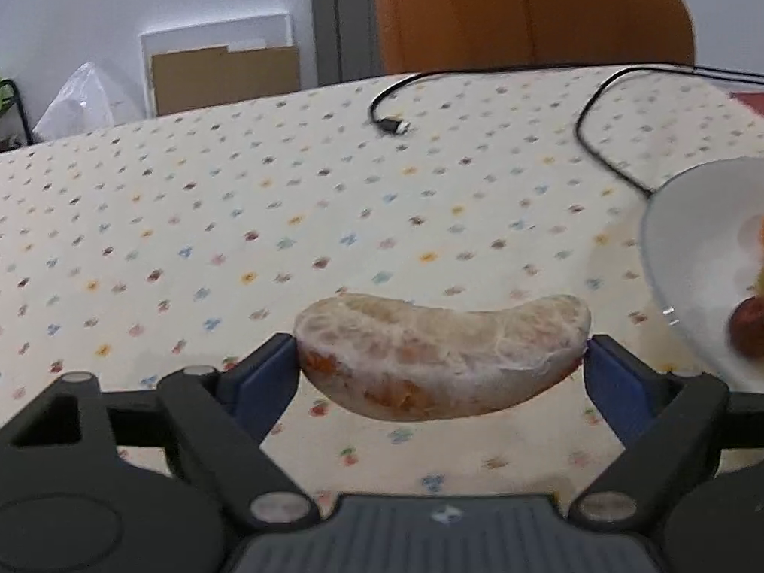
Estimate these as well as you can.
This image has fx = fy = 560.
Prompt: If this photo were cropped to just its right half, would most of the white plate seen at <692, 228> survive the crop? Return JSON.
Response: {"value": "yes"}

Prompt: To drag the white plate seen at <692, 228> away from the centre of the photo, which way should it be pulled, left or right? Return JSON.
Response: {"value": "right"}

